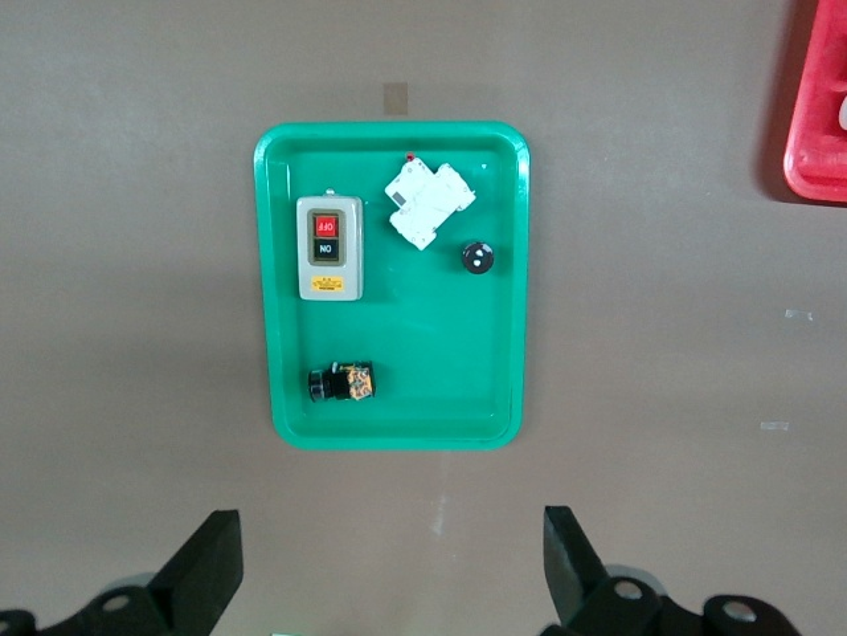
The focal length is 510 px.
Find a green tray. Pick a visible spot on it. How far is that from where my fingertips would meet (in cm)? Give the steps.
Where the fingertips would meet: at (395, 518), depth: about 16.4 cm
Green tray: at (285, 398), depth: about 53.3 cm
Forward = object depth - fingertip depth = 53.3 - 16.4 = 36.9 cm
Right of the fingertips: about -13.8 cm
Down from the fingertips: about 1.5 cm
Total distance = sqrt(forward^2 + right^2 + down^2) = sqrt(36.9^2 + (-13.8)^2 + 1.5^2) = 39.4 cm
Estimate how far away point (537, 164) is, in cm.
50.3
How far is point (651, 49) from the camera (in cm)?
47.8
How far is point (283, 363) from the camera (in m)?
0.53
